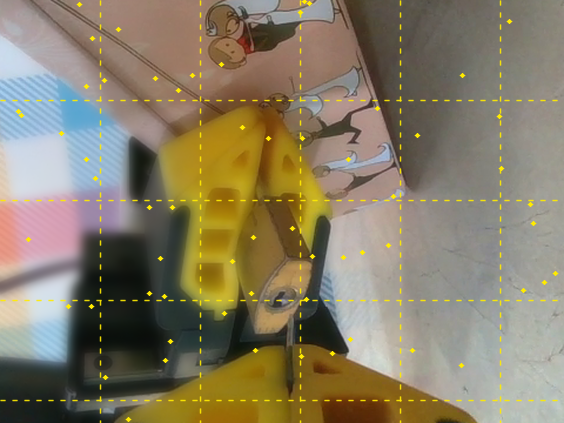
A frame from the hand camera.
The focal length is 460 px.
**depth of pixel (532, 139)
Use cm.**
Roughly 14.6 cm

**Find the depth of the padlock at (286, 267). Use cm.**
Roughly 11.7 cm

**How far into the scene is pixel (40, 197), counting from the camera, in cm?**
Roughly 65.5 cm

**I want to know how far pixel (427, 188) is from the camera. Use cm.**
Roughly 23.9 cm

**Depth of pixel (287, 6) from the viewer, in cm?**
Roughly 13.0 cm

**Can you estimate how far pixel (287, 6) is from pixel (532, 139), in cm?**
Roughly 8.8 cm

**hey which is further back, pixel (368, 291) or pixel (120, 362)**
Pixel (368, 291)

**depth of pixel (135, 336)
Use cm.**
Roughly 16.7 cm

